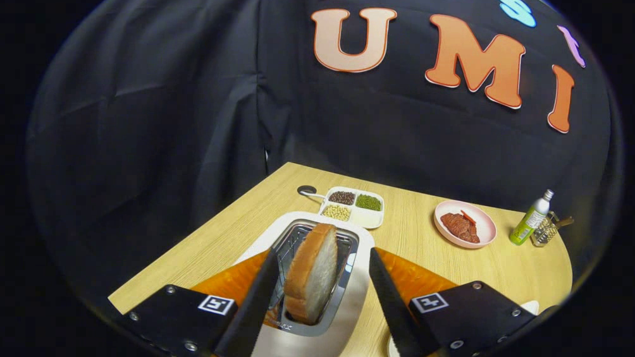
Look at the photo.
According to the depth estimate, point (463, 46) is 40.6 cm from the camera.
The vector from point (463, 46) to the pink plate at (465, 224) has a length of 64.0 cm.
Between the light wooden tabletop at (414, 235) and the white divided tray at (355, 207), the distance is 17.2 cm.
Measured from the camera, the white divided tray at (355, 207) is 51.2 cm away.
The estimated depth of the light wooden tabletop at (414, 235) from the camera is 45.1 cm.
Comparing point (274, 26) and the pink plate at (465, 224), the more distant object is point (274, 26).
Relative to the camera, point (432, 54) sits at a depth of 48.5 cm.
